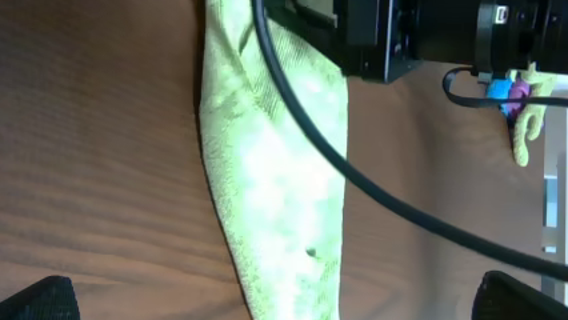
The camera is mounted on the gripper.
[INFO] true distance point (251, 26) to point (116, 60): 8.4 centimetres.
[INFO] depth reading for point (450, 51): 20.8 centimetres.
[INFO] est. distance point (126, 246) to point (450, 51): 18.3 centimetres.
